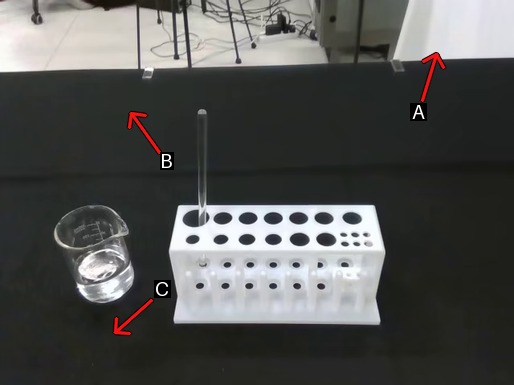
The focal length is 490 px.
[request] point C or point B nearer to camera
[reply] Point C.
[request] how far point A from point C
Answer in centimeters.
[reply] 140.4 cm.
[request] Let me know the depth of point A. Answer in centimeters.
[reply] 158.6 cm.
